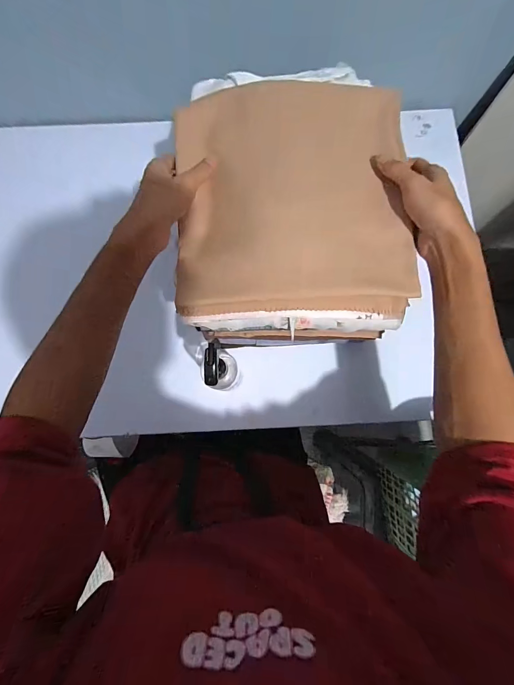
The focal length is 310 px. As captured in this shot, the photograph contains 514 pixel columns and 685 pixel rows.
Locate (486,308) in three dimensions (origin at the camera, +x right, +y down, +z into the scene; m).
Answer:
(0.225, -0.033, 0.304)

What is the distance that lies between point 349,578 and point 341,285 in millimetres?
287

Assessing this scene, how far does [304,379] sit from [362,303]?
21.9 cm

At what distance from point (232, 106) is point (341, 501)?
26.29 inches

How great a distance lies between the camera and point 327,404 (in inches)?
20.08

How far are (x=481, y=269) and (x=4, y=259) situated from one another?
71.3cm

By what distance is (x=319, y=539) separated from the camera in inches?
13.72

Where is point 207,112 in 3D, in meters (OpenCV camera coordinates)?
(-0.060, -0.278, 0.373)

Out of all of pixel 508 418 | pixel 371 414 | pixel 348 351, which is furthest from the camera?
pixel 348 351

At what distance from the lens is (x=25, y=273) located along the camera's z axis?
57.1cm

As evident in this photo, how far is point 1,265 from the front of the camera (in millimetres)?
544

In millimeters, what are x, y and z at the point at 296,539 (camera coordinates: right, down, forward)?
(44, 224, 352)

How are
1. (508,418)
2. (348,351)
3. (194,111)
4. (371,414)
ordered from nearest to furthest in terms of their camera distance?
(508,418)
(194,111)
(371,414)
(348,351)

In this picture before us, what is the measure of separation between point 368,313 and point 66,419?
32.1 centimetres

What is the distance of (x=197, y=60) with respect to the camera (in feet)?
1.861

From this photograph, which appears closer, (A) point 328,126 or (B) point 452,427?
(B) point 452,427

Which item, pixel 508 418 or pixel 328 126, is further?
pixel 328 126

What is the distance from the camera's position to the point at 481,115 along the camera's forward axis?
0.598m

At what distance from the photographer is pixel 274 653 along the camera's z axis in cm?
20.4

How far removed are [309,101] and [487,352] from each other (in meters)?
0.355

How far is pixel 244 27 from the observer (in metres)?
0.554

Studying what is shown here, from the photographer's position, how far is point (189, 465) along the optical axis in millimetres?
512

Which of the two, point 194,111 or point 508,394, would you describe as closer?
point 508,394
